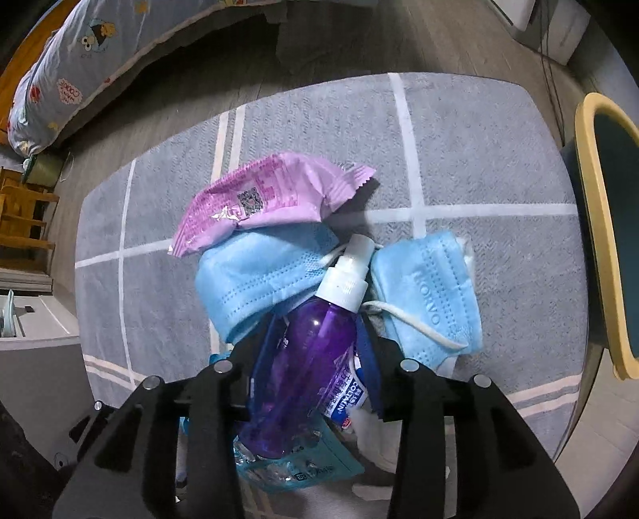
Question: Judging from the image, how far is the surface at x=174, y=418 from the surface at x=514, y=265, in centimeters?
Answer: approximately 17.9 cm

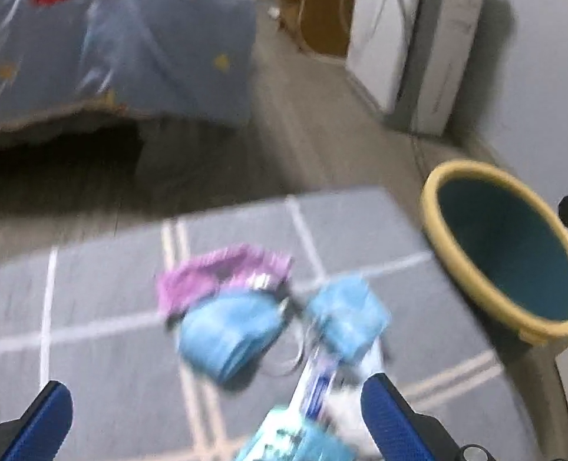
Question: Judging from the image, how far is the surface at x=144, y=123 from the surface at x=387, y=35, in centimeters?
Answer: approximately 75.8 cm

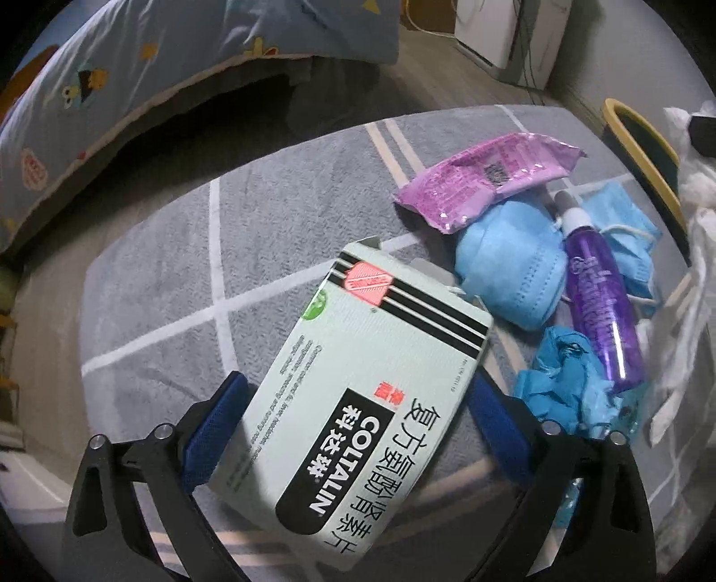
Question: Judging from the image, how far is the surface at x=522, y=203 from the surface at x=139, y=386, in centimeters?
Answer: approximately 24.2 cm

